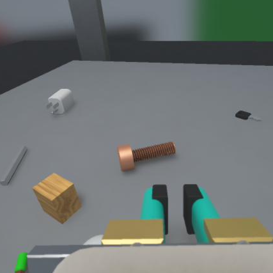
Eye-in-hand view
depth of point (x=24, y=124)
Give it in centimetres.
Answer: Roughly 39.7 cm from the viewpoint.
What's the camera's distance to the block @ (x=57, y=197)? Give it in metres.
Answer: 0.205 m.
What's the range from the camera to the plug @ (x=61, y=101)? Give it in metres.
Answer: Around 0.400 m.
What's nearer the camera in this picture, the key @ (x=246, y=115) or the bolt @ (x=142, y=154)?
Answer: It's the bolt.
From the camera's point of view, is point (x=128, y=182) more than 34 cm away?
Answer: nope
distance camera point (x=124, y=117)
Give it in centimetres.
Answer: Maybe 38.3 cm.
